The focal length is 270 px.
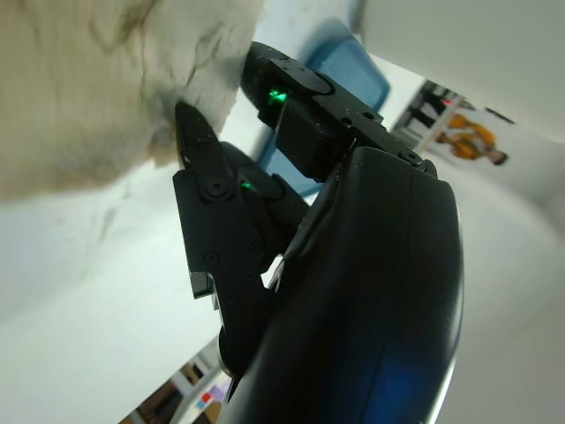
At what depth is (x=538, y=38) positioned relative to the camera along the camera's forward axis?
0.440 ft

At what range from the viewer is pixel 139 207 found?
0.150 metres

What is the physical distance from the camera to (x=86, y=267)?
0.152 m

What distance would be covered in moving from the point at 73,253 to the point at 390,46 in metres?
0.244

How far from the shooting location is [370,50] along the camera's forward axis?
209mm

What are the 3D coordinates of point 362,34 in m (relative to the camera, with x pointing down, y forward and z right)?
(-0.131, 0.199, 0.067)

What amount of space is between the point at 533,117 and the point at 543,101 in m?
0.014

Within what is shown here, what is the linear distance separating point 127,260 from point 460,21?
25.4 cm

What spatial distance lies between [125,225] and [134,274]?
0.056m

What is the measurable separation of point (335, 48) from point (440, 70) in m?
0.077

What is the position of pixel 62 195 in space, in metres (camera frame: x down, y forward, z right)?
(-0.006, 0.112, -0.090)

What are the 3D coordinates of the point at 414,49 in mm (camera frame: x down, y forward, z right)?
(-111, 182, 97)

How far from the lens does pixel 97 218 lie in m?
0.135

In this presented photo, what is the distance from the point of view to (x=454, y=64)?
0.570 feet

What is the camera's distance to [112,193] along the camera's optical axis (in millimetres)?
131

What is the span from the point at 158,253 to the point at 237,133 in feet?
0.348

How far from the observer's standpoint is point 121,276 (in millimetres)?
182

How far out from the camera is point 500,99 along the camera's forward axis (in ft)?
0.556

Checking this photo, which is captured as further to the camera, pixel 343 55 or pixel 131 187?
pixel 343 55
